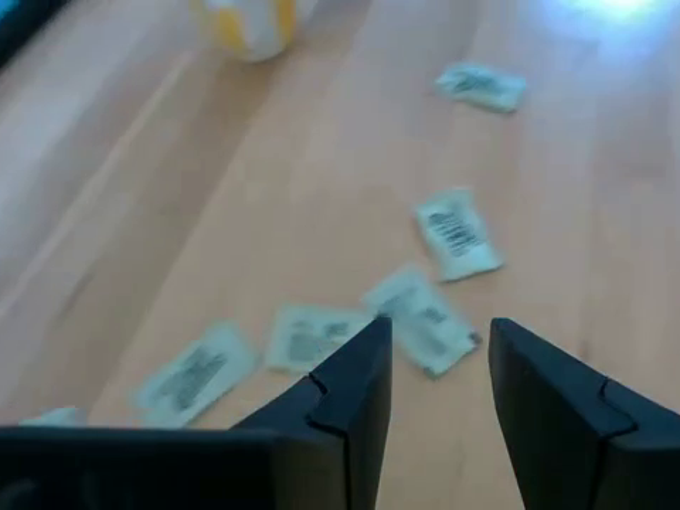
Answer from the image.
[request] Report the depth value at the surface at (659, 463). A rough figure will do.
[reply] roughly 0.04 metres
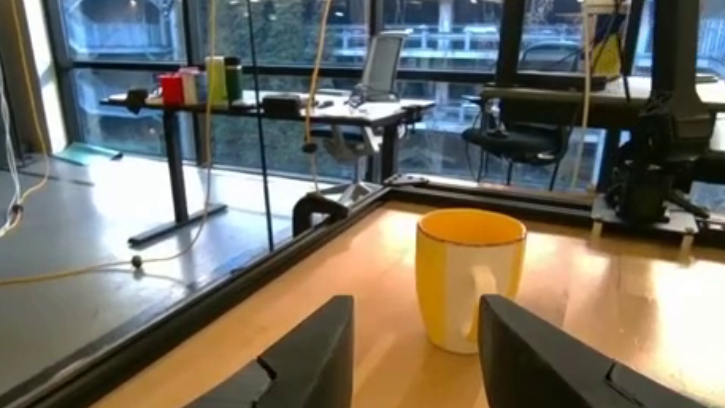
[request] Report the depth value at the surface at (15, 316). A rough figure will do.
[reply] roughly 2.11 metres
